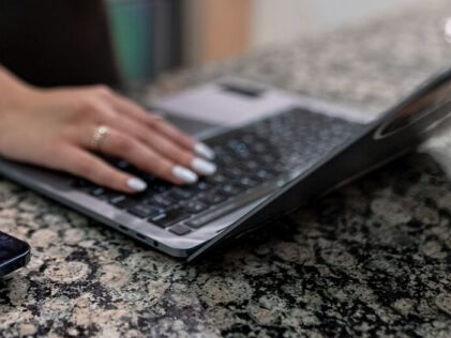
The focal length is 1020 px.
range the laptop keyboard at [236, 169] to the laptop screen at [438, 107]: 132 millimeters
